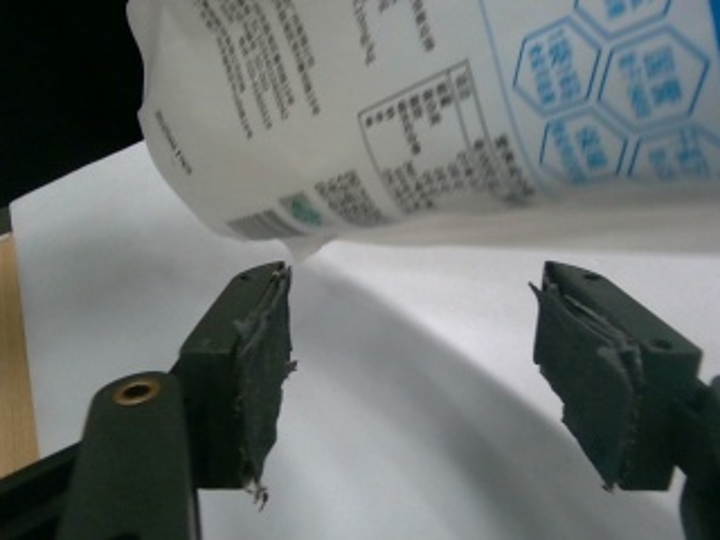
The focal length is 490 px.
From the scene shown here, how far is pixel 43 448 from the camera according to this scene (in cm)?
17.9

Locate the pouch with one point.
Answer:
(525, 111)

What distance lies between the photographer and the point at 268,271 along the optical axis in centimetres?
10.0

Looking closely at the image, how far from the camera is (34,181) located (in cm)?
87.2

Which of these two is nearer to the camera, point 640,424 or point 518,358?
point 640,424

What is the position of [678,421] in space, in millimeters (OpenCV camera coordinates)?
(45, 21, 67)

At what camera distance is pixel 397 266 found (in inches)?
7.87

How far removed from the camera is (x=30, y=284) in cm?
26.0

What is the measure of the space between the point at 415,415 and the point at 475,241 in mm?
80

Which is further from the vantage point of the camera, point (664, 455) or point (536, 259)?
point (536, 259)

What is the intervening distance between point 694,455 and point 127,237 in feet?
0.890

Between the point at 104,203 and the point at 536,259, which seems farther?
the point at 104,203

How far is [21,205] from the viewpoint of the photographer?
0.332 m

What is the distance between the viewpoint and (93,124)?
886mm

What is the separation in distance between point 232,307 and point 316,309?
0.357ft

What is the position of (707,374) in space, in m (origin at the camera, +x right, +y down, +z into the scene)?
(0.098, 0.030, 0.135)

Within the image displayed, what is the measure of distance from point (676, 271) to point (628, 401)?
118 mm

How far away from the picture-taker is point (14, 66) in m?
0.789
